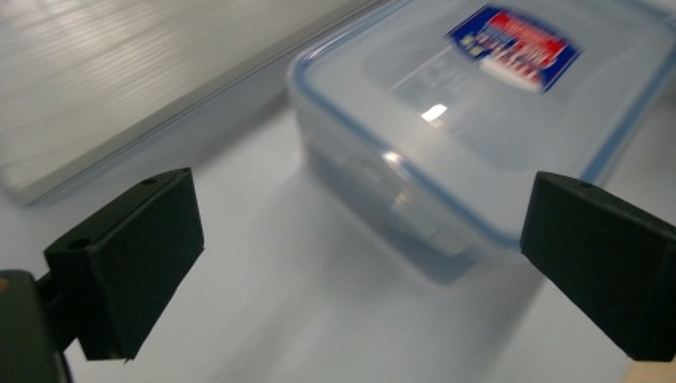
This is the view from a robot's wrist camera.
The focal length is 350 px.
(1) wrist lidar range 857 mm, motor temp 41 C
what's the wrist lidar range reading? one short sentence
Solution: The wrist lidar range reads 857 mm.
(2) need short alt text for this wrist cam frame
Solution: Gripper fingers near a clear lidded container
(3) I want to know how far the box at <479, 120> is from the point at <144, 72>.
Solution: roughly 195 mm
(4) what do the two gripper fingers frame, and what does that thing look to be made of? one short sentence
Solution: They frame a lidded container that looks like clear plastic.
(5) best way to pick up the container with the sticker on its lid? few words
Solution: Grip opposite sides gently, keep it level
